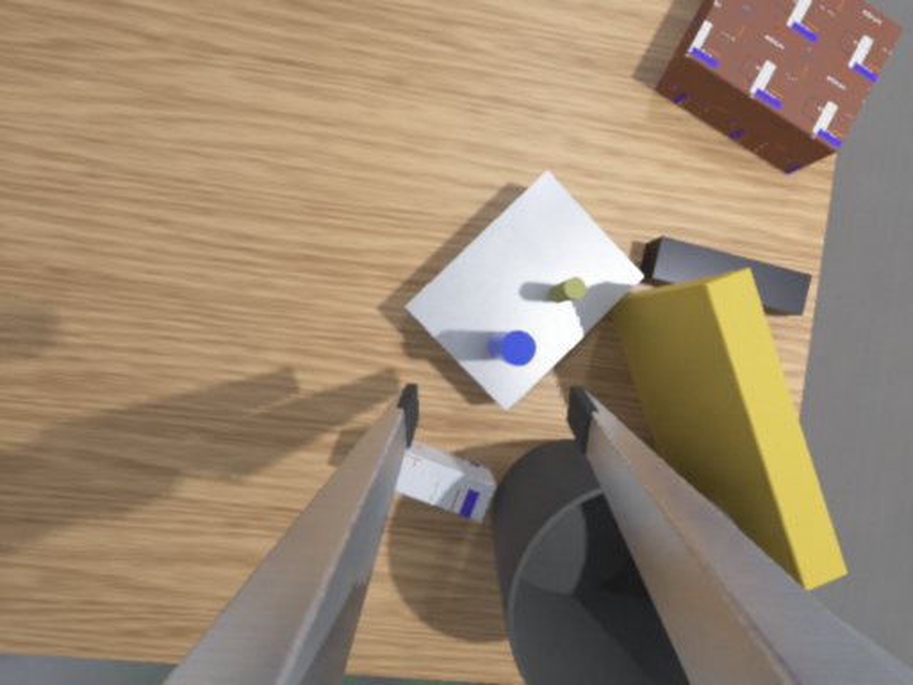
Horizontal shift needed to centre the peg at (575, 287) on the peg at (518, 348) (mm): 57 mm
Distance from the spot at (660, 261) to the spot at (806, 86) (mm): 166 mm
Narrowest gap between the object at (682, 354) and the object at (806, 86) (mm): 156 mm
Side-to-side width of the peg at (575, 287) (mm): 15 mm
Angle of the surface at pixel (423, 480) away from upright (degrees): 90 degrees
